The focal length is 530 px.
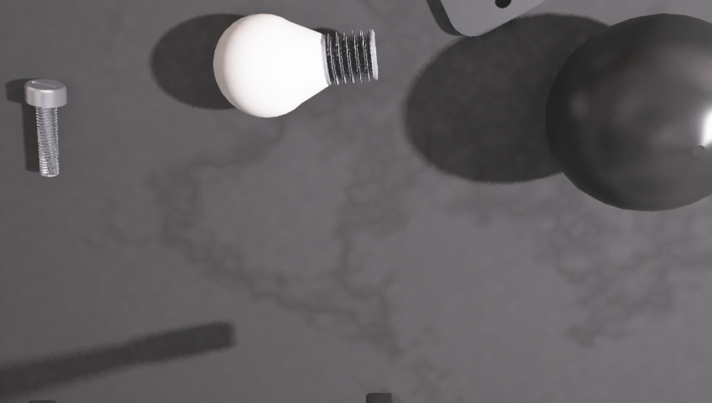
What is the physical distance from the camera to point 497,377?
0.184 m

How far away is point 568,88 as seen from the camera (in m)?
0.112

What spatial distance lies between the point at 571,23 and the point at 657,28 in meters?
0.029

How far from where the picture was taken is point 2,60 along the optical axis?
0.140 m

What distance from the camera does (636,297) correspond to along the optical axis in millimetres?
167

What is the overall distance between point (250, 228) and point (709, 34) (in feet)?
0.401

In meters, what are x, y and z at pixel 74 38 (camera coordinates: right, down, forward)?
(-0.072, -0.042, 0.137)

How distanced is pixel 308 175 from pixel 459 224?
0.047 m

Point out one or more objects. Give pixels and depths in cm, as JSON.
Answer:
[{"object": "bulb", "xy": [285, 63], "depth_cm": 11.6}, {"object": "bolt", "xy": [46, 120], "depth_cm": 14.0}, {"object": "ball", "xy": [636, 113], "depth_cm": 10.1}]

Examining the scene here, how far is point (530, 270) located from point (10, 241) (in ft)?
0.530

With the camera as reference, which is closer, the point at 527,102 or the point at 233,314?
the point at 527,102

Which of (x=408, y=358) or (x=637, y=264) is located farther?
(x=408, y=358)

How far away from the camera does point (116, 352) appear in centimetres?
18.5

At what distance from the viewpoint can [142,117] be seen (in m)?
0.146

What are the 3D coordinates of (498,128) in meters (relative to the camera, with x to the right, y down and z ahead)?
(0.038, -0.020, 0.143)

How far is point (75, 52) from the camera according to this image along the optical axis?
0.138 m

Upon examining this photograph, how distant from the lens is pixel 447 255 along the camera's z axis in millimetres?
162

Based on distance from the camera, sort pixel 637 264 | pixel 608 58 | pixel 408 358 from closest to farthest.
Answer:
pixel 608 58 < pixel 637 264 < pixel 408 358
